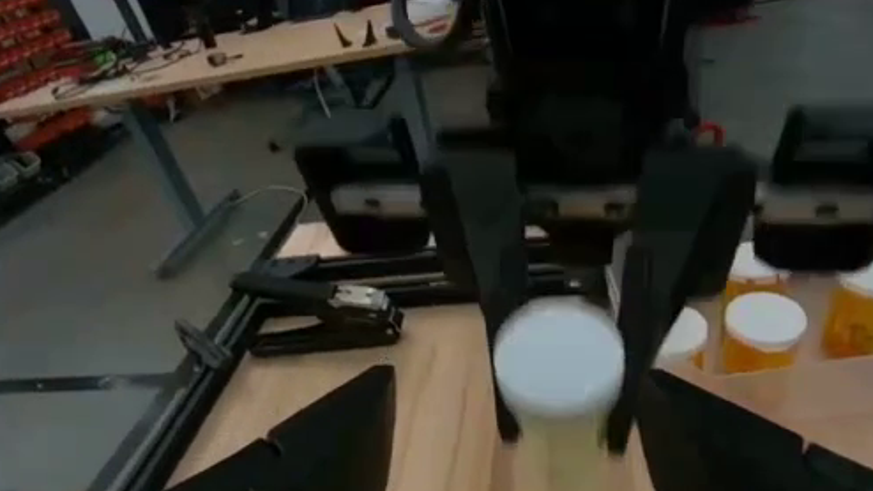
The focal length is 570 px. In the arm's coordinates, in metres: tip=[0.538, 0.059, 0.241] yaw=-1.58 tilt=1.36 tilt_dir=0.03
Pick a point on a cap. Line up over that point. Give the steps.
Cap: at (561, 348)
Where the gripper would land: (528, 401)
Error right in the image ≈ 0.008 m
Error up in the image ≈ 0.007 m
Image right, in the arm's axes = (cos(yaw), sin(yaw)) = (cos(-1.58), sin(-1.58)) = (-0.009, -1.000)
Image up, in the arm's axes = (-sin(yaw), cos(yaw)) = (1.000, -0.009)
Move = error right · image right + error up · image up = 0.008 · (-0.009, -1.000) + 0.007 · (1.000, -0.009) = (0.007, -0.008) m
Target = tip + move = (0.538, 0.059) + (0.007, -0.008) = (0.545, 0.051) m
Distance to move = √(0.007² + (-0.008)²) = 0.011 m
Lined up to begin with (within 0.02 m)? 0.011 < 0.02, so yes
